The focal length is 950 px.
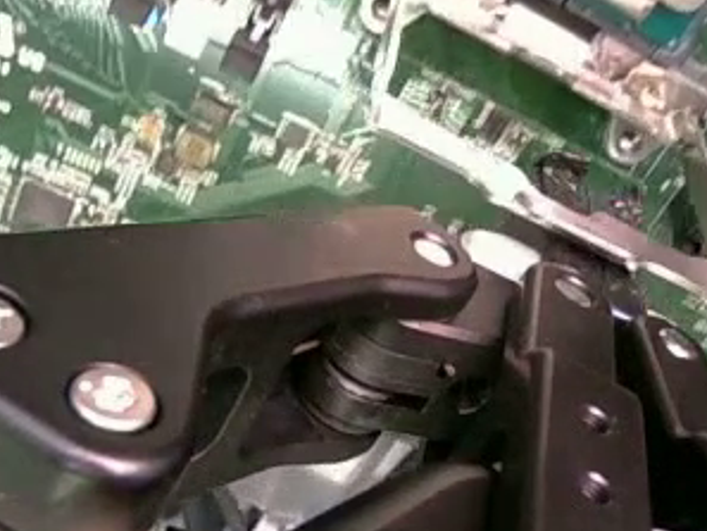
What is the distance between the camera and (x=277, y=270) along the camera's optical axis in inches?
3.88

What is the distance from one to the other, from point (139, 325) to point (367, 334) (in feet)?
0.11

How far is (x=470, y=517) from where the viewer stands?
82mm

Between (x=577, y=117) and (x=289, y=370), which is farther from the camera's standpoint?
(x=577, y=117)

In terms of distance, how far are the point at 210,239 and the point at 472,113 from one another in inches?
4.05

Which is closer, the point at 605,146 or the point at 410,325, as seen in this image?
the point at 410,325

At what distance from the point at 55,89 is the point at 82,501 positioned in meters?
0.14

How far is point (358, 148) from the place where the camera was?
0.646 feet

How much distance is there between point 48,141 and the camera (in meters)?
0.20

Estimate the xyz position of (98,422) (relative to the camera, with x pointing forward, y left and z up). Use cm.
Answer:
(7.1, 1.8, -1.1)

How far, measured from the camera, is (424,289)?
11.0 centimetres

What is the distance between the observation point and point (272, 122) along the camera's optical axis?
19.6 cm

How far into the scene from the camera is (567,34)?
17.4 cm

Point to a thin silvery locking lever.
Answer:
(653, 251)

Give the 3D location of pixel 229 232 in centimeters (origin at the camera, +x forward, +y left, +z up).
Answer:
(10.1, 1.3, 0.3)

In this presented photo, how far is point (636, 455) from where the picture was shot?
0.288 ft

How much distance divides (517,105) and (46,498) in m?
0.14

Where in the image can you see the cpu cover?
(534, 17)

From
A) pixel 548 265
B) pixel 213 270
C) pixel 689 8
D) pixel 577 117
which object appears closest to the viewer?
pixel 213 270
